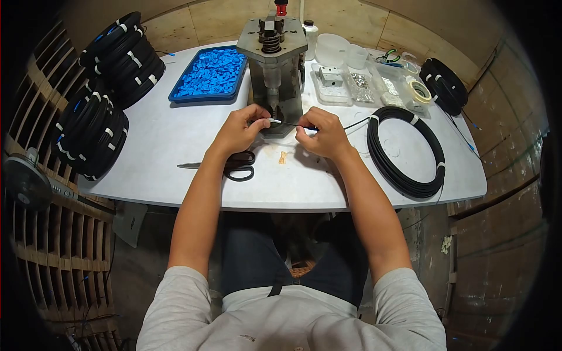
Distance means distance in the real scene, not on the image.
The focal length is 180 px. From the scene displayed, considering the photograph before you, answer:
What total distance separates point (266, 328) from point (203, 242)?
194 millimetres

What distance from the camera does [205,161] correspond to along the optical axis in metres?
0.337

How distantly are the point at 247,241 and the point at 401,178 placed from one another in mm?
430

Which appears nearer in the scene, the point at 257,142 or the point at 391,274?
the point at 391,274

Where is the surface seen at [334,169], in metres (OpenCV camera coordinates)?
(0.130, -0.018, 0.412)

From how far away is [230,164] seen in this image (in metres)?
0.413

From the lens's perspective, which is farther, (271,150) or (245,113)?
(271,150)

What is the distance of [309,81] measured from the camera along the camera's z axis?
1.737 ft

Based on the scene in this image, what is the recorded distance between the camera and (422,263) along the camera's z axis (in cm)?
90.5

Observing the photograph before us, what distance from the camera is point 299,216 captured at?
1.097m

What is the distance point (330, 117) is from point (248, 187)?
224mm

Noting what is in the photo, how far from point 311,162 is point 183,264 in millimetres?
354

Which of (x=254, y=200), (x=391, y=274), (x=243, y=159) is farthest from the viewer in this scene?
(x=243, y=159)

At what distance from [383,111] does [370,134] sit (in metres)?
0.109

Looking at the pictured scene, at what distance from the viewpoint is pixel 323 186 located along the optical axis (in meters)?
0.390

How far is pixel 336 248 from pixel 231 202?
1.178 ft

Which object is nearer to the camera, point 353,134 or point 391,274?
point 391,274

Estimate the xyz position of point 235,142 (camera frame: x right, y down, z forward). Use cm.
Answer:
(-8.6, -6.9, 34.4)

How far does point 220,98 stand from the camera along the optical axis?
477 mm

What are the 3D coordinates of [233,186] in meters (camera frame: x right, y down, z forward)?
(-0.102, 0.020, 0.391)

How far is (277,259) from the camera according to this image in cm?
49.3

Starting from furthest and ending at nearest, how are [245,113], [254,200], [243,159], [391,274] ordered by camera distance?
[243,159]
[254,200]
[245,113]
[391,274]

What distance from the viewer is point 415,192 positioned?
0.370m
